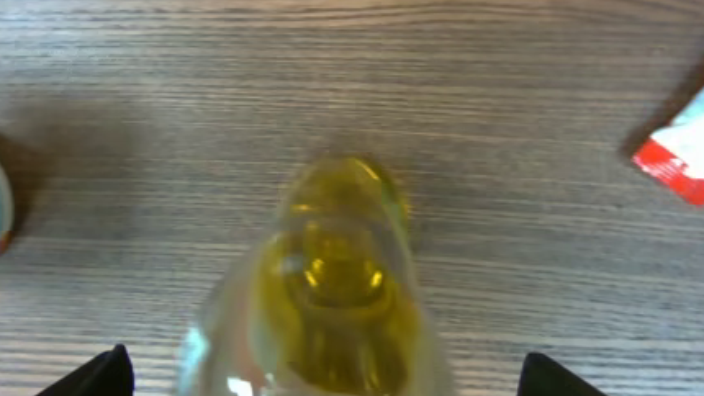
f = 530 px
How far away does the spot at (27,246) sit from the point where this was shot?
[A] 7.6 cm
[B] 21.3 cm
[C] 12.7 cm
B
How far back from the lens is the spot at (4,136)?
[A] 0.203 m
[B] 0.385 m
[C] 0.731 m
A
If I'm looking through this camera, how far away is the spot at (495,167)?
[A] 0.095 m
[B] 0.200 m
B
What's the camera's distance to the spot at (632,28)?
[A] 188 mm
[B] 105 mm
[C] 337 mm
A
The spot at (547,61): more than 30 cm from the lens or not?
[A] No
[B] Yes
A
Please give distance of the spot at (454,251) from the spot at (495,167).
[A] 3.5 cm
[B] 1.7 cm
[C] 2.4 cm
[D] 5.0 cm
A
